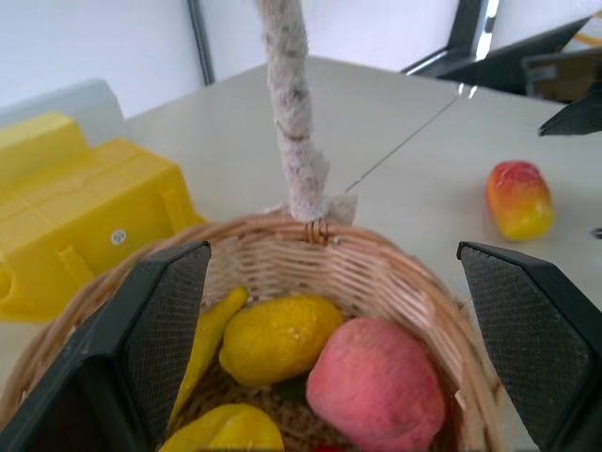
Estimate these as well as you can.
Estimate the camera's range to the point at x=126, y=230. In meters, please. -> 0.309 m
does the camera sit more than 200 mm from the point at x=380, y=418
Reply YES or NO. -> NO
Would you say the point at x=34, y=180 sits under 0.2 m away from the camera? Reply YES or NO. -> NO
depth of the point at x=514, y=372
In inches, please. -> 3.1 in
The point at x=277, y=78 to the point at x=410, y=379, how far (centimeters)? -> 14.4 cm
